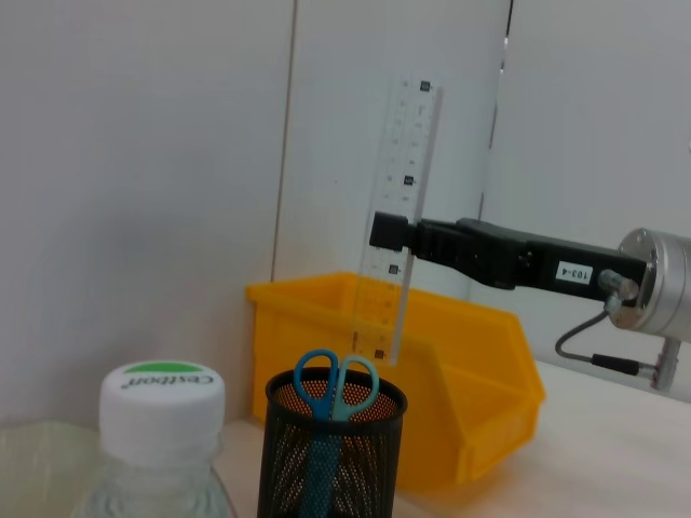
> If I'm looking through this camera, how far away is the surface at (246, 349)? (Unit: metres) Roughly is fine.
The z-distance from the camera to the surface at (246, 349) is 0.56m.
> camera to the surface at (392, 410) distance pls
(Unit: metres) Roughly is fine.
Seen from the camera, the surface at (392, 410) lies at a depth of 0.40m.
> The surface at (232, 464) farther than the surface at (646, 276) by? (Unit: metres) Roughly is fine.
The distance from the camera to the surface at (232, 464) minus the distance to the surface at (646, 276) comes out to 0.11m.
> So how far away from us is the surface at (270, 288) in this picture? (Unit: metres) Roughly is fine.
The depth of the surface at (270, 288) is 0.55m.
> Could you figure out which of the surface at (336, 392) and the surface at (317, 447) is farther away?
Between the surface at (336, 392) and the surface at (317, 447), the one lying at greater depth is the surface at (336, 392).
> In three-dimensional space, how far apart are the surface at (646, 276) and the surface at (246, 349)? (Unit: metres) Roughly is fine.
Straight-line distance, the surface at (646, 276) to the surface at (246, 349): 0.32m.
